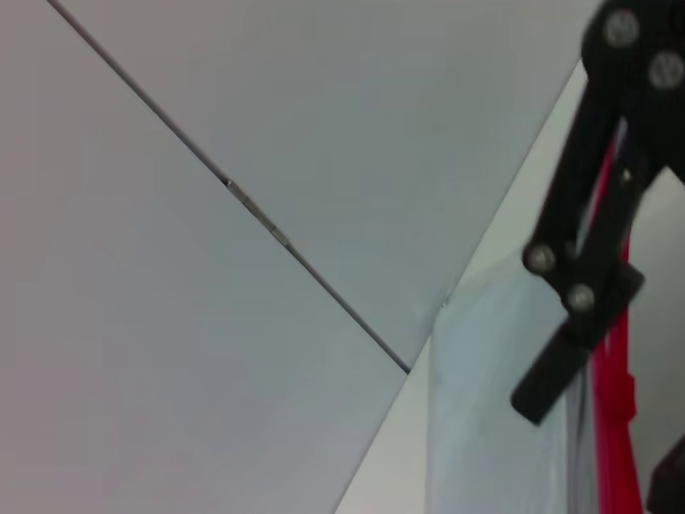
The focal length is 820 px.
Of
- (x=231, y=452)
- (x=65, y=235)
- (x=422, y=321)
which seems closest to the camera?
(x=65, y=235)

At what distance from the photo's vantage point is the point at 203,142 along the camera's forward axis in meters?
0.376

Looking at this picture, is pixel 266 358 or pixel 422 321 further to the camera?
pixel 422 321

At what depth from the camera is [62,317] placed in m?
0.338

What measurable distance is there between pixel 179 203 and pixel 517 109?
0.869ft

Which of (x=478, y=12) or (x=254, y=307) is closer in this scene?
(x=254, y=307)

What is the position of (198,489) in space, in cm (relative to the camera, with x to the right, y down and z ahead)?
(-6.8, 11.1, 39.0)

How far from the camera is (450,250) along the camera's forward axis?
50.4 cm

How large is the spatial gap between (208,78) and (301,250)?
99 mm

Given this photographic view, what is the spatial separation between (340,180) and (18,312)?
0.179 m

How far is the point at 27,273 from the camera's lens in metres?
0.327

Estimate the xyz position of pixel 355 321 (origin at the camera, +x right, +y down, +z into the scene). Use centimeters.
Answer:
(0.7, 3.6, 45.2)

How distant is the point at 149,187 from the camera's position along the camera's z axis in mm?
360

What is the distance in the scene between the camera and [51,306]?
1.100 feet

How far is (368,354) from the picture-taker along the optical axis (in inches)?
18.16

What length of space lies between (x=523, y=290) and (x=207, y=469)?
0.202 metres

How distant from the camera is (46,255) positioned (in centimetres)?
33.2

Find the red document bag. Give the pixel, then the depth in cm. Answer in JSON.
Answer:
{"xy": [494, 475], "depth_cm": 39.8}

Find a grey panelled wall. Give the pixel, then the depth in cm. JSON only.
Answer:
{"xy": [199, 153], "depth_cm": 37.6}
